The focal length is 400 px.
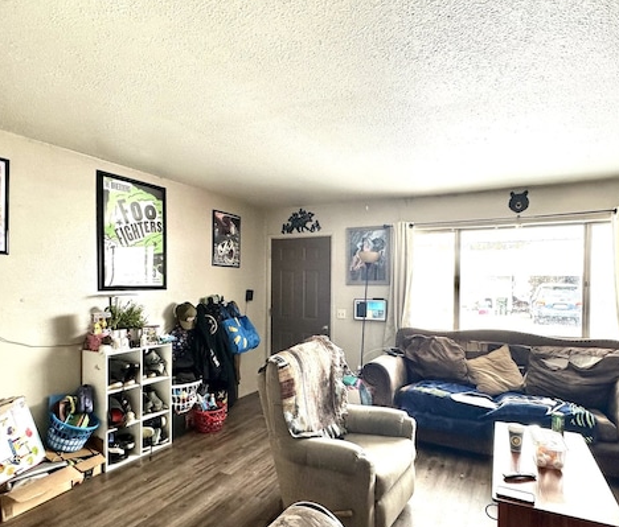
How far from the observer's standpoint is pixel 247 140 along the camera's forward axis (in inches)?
112

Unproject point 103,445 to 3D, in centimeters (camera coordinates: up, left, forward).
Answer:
(-140, 157, 277)

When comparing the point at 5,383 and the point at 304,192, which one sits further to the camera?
the point at 304,192

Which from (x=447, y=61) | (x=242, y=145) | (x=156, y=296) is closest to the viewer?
(x=447, y=61)

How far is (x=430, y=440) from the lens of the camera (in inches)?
141

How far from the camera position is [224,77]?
1959 mm

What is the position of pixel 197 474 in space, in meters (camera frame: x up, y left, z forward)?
(-1.61, 0.85, 2.80)

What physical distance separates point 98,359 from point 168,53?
2254 millimetres

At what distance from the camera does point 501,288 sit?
4.47 metres

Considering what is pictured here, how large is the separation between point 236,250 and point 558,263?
3.47 metres

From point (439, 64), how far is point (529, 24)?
358mm

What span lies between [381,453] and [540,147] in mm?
2432

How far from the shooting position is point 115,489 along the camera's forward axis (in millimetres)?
2521

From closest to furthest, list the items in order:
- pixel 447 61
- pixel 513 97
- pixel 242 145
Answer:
pixel 447 61, pixel 513 97, pixel 242 145

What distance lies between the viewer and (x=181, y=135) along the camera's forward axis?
106 inches

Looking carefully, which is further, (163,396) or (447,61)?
(163,396)

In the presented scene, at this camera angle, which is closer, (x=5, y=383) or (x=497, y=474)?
(x=497, y=474)

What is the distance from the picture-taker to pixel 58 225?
287 centimetres

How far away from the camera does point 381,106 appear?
2.35m

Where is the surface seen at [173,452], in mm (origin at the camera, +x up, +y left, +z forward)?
(-1638, 1176, 3191)

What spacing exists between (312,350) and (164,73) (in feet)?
5.90

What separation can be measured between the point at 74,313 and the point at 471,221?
4041mm

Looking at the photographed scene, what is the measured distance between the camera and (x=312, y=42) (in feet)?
5.62
